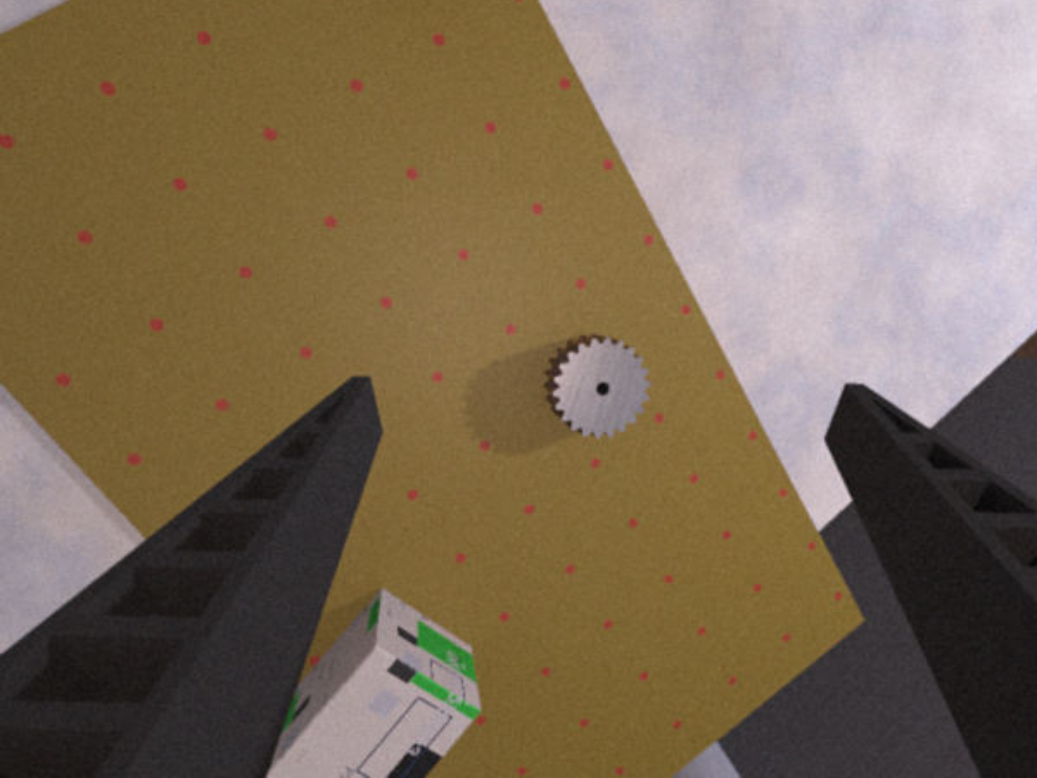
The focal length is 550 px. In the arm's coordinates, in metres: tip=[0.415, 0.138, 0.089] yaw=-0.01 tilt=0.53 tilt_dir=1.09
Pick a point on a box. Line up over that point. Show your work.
Box: pixel (381, 699)
Going straight down, the gripper lands at: (501, 341)
Offset right in the picture ≈ -0.058 m
Offset up in the picture ≈ -0.144 m
Picture right, in the arm's axes = (cos(yaw), sin(yaw)) = (cos(-0.01), sin(-0.01)) = (1.000, -0.010)
Picture up, in the arm's axes = (-sin(yaw), cos(yaw)) = (0.010, 1.000)
Move = offset right × picture right + offset up × picture up = -0.058 × (1.000, -0.010) + (-0.144) × (0.010, 1.000) = (-0.059, -0.143) m
Goal = tip + move = (0.415, 0.138) + (-0.059, -0.143) = (0.356, -0.005) m
Distance to move = √((-0.059)² + (-0.143)²) = 0.155 m
Lined up before the move (within 0.02 m)? 0.155 ≥ 0.02, so no
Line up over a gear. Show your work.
Gear: pixel (583, 379)
Going straight down, the gripper lands at: (501, 341)
Offset right in the picture ≈ 0.035 m
Offset up in the picture ≈ -0.016 m
Picture right, in the arm's axes = (cos(yaw), sin(yaw)) = (cos(-0.01), sin(-0.01)) = (1.000, -0.010)
Picture up, in the arm's axes = (-sin(yaw), cos(yaw)) = (0.010, 1.000)
Move = offset right × picture right + offset up × picture up = 0.035 × (1.000, -0.010) + (-0.016) × (0.010, 1.000) = (0.035, -0.016) m
Goal = tip + move = (0.415, 0.138) + (0.035, -0.016) = (0.450, 0.122) m
Distance to move = √(0.035² + (-0.016)²) = 0.038 m
Lined up before the move (within 0.02 m)? 0.038 ≥ 0.02, so no
